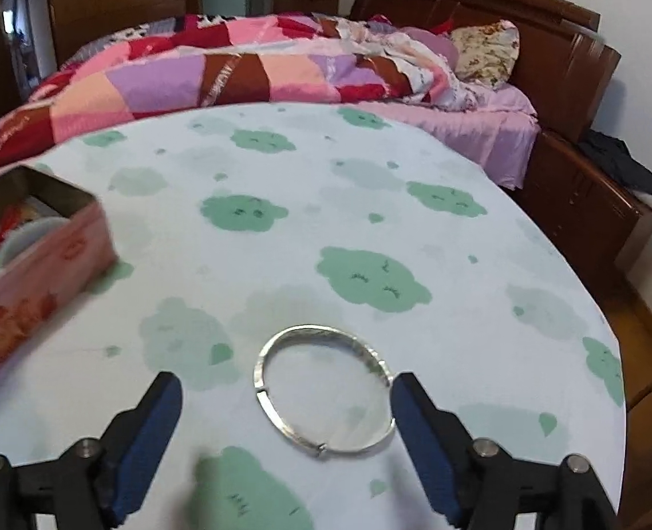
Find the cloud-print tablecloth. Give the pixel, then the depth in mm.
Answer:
[406, 194], 281 mm

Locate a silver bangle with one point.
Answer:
[321, 332]

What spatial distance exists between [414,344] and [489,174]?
1.181m

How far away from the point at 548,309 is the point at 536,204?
1246mm

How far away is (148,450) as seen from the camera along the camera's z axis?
0.250 feet

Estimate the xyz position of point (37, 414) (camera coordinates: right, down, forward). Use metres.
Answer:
(-0.139, 0.072, 0.116)

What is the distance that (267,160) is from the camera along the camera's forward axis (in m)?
0.303

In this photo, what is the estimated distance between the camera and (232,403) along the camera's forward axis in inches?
5.70

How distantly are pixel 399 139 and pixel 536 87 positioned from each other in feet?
4.214

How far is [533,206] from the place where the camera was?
1.216 metres

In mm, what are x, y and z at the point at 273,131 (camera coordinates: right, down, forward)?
(-52, -141, 347)

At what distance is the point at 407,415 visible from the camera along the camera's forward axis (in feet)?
0.325

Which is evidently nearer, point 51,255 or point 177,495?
point 177,495

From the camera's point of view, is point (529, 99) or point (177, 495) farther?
point (529, 99)

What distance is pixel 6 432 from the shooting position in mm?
102

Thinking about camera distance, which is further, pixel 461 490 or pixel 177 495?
pixel 177 495

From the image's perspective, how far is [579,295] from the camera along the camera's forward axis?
8.42 inches

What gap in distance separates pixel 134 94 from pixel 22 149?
0.314 metres

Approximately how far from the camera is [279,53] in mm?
901
